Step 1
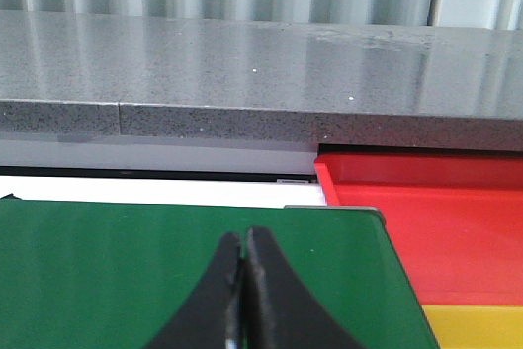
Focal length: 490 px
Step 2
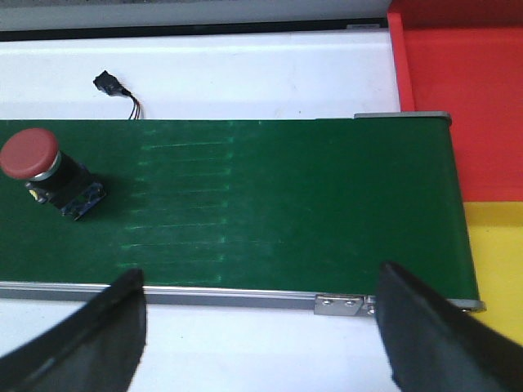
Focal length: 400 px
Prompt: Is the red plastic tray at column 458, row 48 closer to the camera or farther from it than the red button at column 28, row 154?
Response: farther

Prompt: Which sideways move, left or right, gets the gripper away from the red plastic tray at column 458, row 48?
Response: left

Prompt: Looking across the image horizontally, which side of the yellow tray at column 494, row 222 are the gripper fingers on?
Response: left

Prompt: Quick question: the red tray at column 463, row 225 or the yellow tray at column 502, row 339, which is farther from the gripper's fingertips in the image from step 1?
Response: the red tray

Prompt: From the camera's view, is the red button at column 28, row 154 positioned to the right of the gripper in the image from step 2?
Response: no

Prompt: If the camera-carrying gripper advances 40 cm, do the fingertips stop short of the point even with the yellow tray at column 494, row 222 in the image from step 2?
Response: no

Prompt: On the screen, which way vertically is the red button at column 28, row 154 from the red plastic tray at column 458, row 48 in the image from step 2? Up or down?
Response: down

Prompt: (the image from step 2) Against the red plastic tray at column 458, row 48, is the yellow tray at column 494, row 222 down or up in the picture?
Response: down

